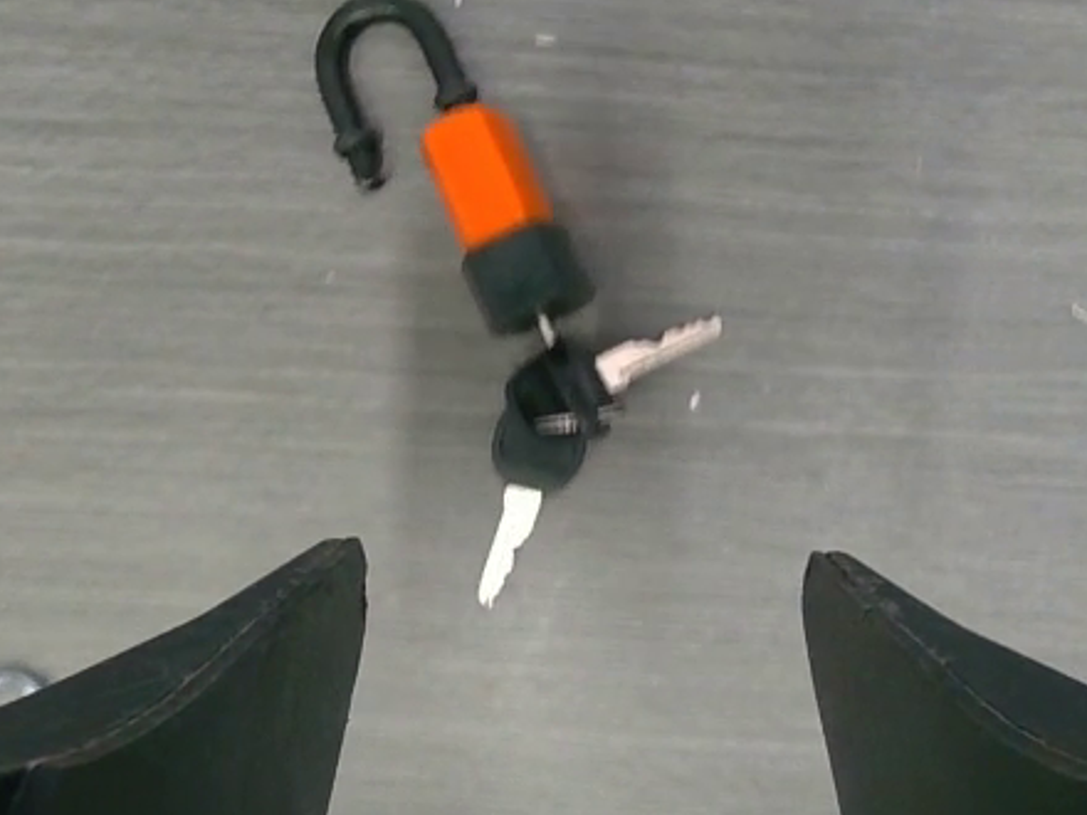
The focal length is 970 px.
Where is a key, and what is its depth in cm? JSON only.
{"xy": [520, 514], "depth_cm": 24.1}
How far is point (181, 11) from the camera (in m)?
0.221
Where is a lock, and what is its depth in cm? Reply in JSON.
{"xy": [524, 272], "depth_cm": 18.8}
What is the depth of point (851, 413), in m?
0.236
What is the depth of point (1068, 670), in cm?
24.8
